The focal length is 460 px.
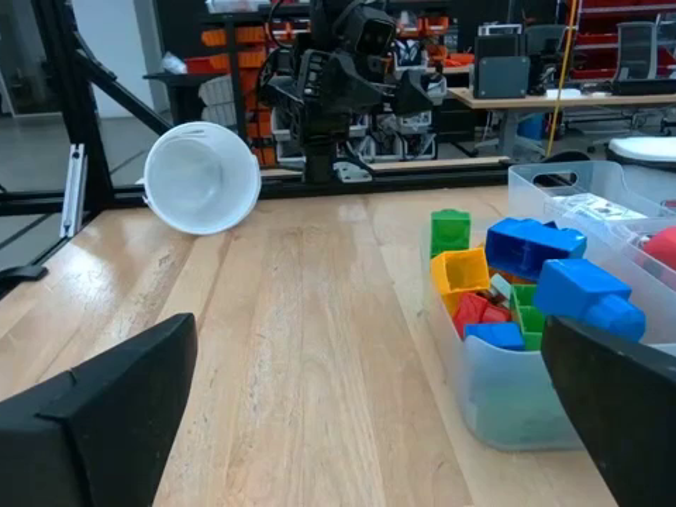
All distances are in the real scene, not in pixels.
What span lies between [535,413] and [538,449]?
22 millimetres

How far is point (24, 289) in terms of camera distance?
0.438m

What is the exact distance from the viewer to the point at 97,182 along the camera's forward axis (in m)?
0.670

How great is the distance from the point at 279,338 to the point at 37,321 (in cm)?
21.7

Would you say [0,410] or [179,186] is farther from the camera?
[179,186]

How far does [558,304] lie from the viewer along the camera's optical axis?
0.277 meters

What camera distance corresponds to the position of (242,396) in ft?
1.004

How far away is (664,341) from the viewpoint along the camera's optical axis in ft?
0.985

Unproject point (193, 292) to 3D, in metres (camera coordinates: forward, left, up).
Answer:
(0.431, 0.138, -0.037)

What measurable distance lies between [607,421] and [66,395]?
0.306ft

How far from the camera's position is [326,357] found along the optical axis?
1.126 ft

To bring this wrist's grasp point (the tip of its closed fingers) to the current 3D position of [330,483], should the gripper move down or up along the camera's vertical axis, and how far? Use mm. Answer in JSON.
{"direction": "down", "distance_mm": 107}

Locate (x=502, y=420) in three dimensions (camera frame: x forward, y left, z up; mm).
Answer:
(270, -97, -99)

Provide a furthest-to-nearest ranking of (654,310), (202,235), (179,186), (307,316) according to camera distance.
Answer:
(179,186), (202,235), (307,316), (654,310)

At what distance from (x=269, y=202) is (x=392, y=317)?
31.4 cm

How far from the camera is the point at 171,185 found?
60.7 centimetres

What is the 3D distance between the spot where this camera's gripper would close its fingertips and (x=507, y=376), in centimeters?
18.2

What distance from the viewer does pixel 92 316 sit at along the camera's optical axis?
0.397 m

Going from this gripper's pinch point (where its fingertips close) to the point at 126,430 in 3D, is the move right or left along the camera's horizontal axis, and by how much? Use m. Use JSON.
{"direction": "left", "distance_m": 0.044}

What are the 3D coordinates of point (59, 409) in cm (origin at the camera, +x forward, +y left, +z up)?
(6.1, 3.8, -2.1)

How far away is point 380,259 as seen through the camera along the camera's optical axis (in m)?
0.483

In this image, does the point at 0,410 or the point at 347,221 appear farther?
the point at 347,221

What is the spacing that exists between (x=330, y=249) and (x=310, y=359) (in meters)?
0.185

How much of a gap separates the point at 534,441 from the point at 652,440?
0.220m

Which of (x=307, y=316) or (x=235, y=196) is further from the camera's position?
(x=235, y=196)

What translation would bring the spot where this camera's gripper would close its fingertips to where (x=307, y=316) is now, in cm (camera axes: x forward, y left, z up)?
(28.3, 3.5, -3.5)

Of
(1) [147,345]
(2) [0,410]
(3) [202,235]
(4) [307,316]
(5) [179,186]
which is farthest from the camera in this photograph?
(5) [179,186]
